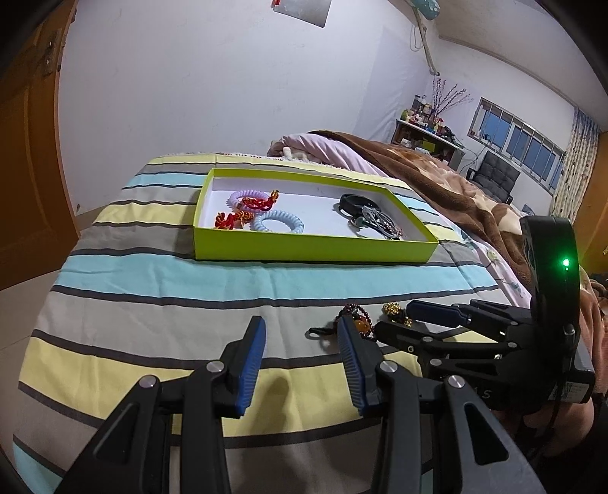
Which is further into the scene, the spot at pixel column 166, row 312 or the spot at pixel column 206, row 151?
The spot at pixel column 206, row 151
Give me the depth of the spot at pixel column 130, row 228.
20.8cm
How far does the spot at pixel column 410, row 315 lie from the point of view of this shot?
19.3cm
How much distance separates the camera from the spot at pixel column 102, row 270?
15.9cm
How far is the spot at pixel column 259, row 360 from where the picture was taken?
10.2cm
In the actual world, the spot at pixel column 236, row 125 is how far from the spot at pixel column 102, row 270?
128.5cm
